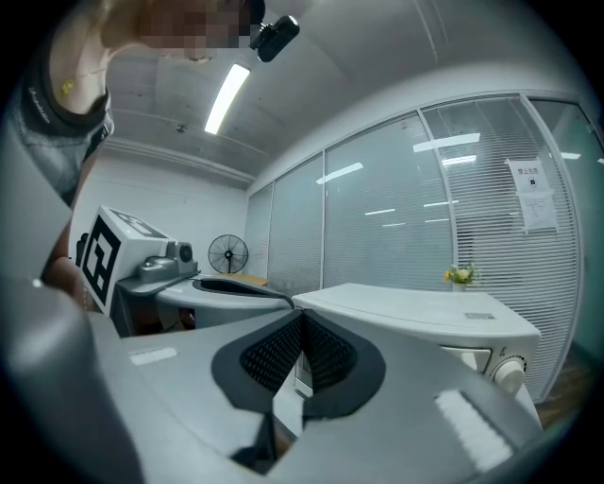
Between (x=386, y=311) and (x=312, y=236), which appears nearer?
(x=386, y=311)

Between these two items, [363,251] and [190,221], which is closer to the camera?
[363,251]

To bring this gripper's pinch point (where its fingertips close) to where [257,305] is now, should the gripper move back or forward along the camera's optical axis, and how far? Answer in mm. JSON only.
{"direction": "back", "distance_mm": 23}

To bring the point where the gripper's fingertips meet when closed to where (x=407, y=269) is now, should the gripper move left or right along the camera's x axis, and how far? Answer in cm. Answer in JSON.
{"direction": "right", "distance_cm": 73.8}

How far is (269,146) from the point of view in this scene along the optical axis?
110.08 inches

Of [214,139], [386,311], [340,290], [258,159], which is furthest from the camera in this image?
[258,159]

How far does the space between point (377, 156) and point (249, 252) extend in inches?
105.05

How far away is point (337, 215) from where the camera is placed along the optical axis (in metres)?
1.37

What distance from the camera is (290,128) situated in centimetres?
228.9

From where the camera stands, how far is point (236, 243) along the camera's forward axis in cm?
297.4

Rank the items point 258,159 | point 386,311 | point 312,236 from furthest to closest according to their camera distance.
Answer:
point 258,159 → point 312,236 → point 386,311

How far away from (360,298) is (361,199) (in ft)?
3.60

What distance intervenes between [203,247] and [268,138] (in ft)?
9.04

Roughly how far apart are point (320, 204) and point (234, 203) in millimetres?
2437

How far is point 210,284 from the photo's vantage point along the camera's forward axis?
0.415 ft

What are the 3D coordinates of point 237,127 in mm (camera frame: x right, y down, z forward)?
(-1428, -2415, 2422)

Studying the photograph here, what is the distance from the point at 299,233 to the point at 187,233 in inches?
95.90

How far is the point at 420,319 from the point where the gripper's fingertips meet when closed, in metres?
0.19

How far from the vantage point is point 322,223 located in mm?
1494

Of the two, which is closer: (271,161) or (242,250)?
(271,161)

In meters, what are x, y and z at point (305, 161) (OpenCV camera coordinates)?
(0.018, -1.098, 1.843)

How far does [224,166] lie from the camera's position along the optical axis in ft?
8.50

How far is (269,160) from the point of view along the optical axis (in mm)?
2715

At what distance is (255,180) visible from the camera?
10.176 ft

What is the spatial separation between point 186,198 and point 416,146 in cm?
379.2

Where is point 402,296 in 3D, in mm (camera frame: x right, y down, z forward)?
(229, 131, 280)

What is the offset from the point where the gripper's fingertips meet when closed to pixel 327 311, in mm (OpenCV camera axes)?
(48, 74, 128)
